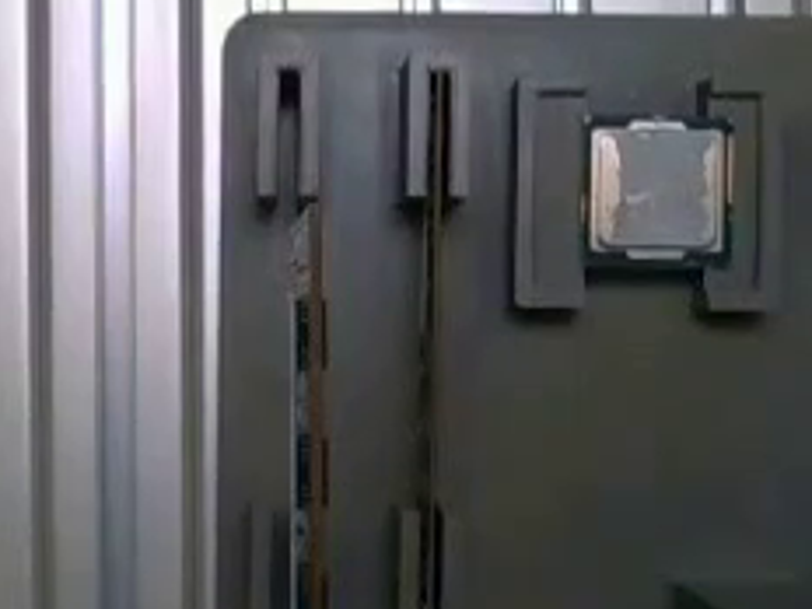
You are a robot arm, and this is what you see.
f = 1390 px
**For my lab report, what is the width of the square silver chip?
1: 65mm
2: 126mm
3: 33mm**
3

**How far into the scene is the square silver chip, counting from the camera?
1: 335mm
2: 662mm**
1

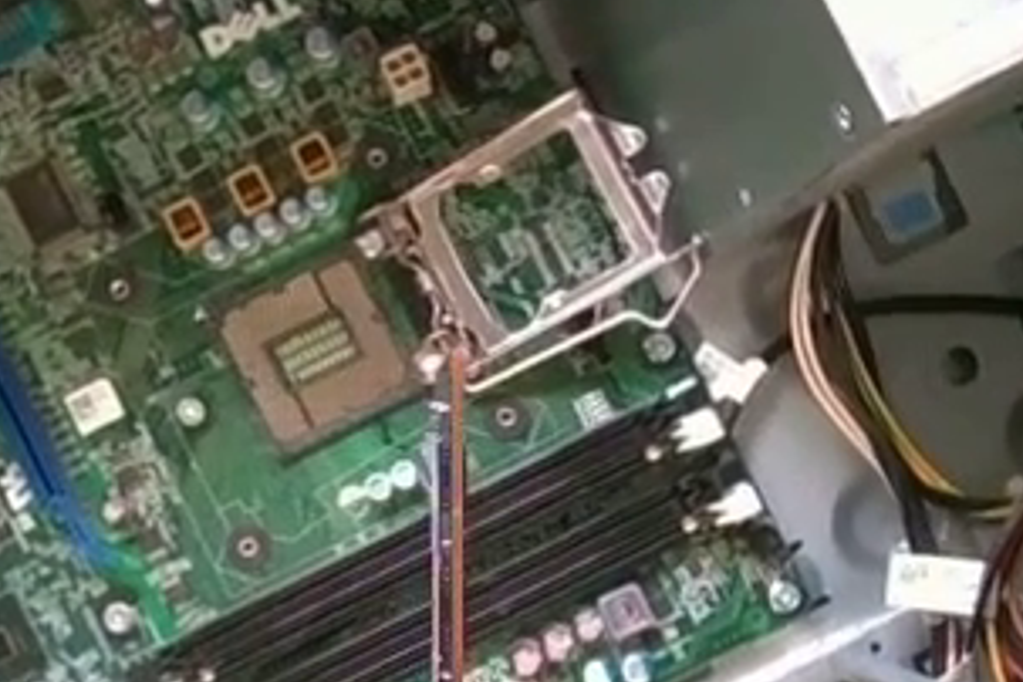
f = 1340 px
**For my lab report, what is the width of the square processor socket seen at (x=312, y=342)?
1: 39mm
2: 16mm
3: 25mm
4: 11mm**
1

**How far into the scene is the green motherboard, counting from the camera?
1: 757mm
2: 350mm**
2

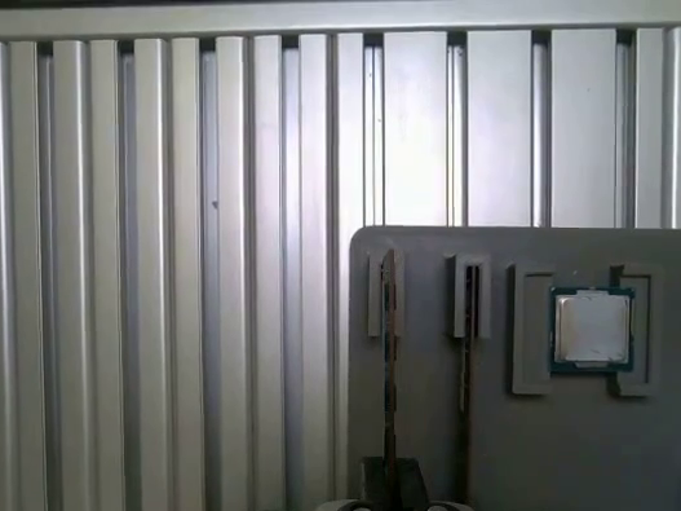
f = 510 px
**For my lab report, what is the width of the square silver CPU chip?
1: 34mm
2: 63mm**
1

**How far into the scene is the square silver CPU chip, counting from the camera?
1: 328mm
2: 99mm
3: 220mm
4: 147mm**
3

